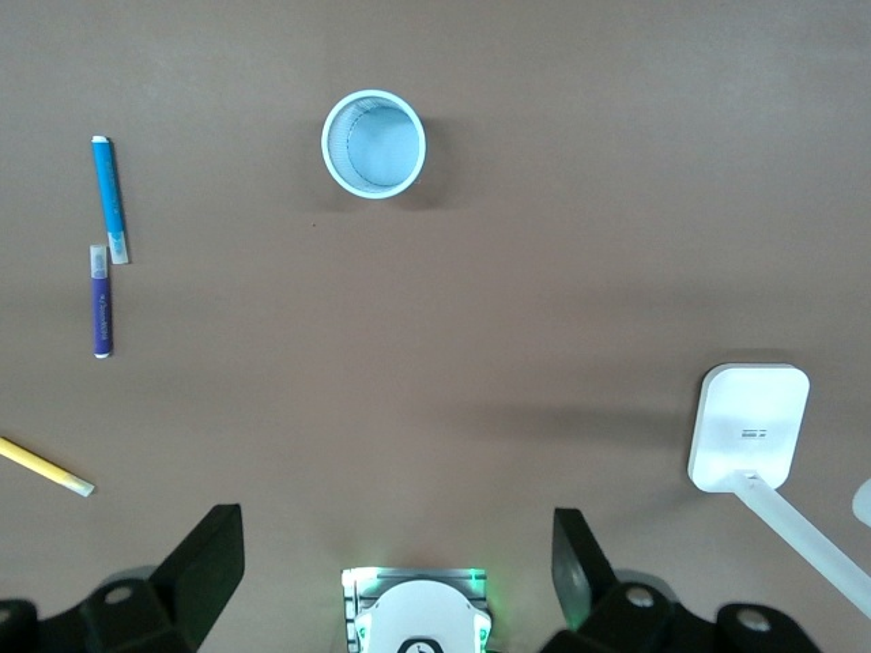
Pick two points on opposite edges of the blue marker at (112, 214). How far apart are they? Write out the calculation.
Actual size ≈ 13.2 cm
Endpoints: (100, 137), (120, 263)
Apparent size = √((120 - 100)² + (263 - 137)²) = 128 px
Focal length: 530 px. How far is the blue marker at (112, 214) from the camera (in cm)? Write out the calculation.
Depth = focal length × actual size / apparent size = 530 × 13.2 / 128 = 54.7 cm
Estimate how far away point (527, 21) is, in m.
0.505
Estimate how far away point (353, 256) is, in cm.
58.0
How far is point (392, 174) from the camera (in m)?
0.547
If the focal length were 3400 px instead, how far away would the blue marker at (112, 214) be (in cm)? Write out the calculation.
Depth = focal length × actual size / apparent size = 3400 × 13.2 / 128 = 350.6 cm
